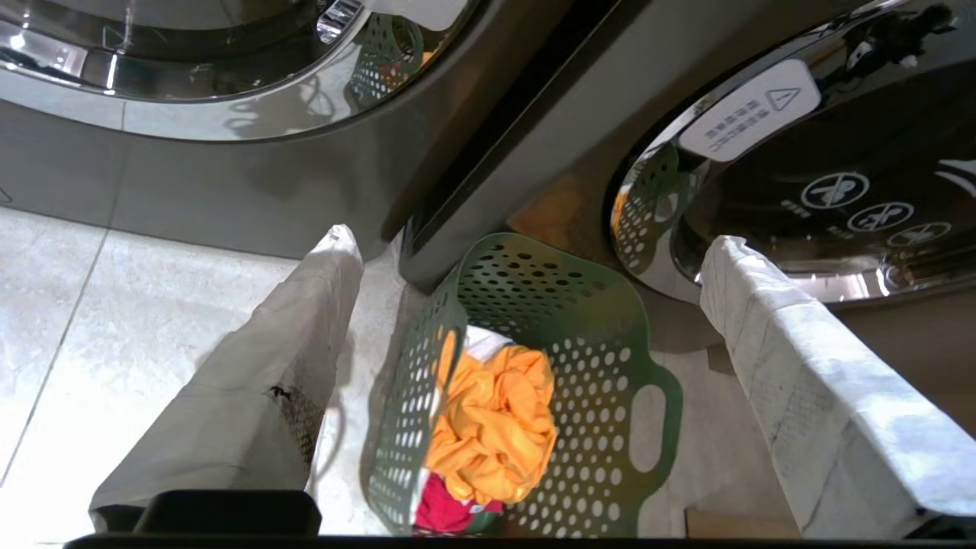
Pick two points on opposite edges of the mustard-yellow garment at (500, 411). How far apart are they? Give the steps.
Actual size ≈ 21.8 cm
Edge pixels: (476, 500), (519, 346)
Size in the image = sqrt((519 - 476)^2 + (500 - 346)^2) = 160 px
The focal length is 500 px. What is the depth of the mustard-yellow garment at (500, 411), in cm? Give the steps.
Distance = focal length * actual size / size in the image = 500 * 21.8 / 160 = 68.1 cm
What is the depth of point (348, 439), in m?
0.716
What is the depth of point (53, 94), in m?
0.399
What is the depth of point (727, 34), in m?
0.311
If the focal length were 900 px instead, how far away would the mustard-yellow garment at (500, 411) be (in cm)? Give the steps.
Distance = focal length * actual size / size in the image = 900 * 21.8 / 160 = 122.6 cm
